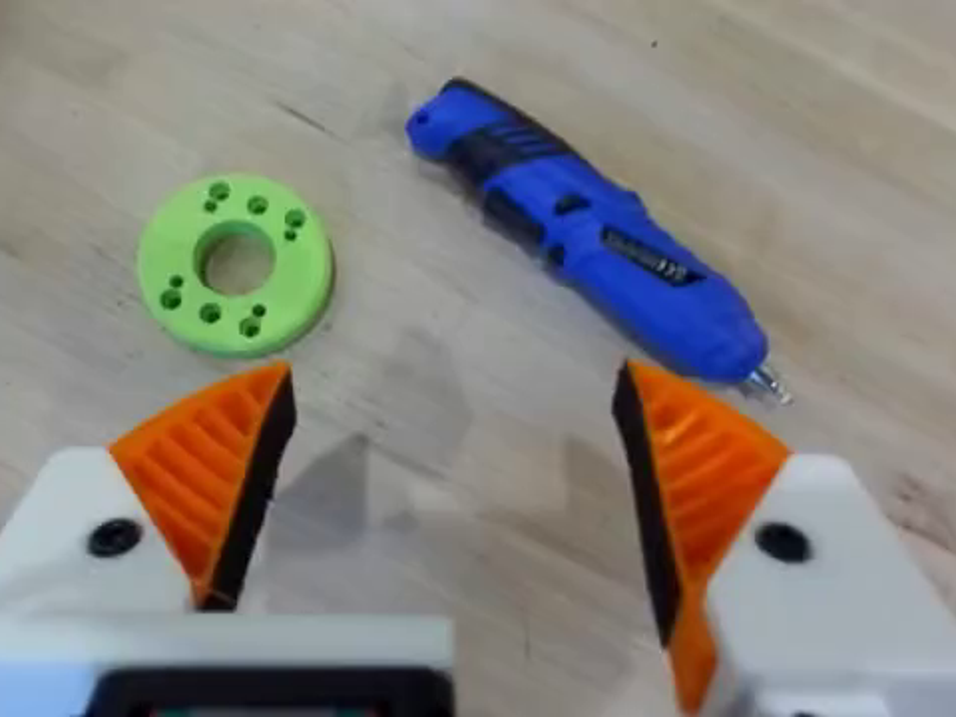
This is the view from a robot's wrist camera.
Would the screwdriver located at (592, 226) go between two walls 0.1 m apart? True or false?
true
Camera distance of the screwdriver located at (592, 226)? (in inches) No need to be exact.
~13 in
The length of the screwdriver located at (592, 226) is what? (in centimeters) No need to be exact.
~24 cm
